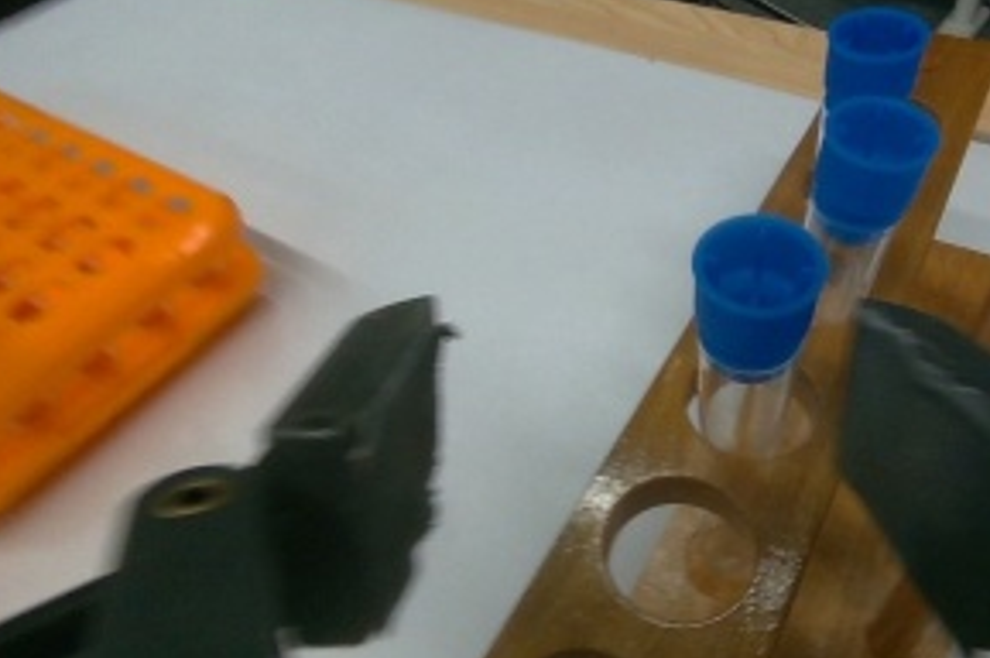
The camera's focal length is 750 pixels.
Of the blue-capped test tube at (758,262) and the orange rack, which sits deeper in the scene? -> orange rack
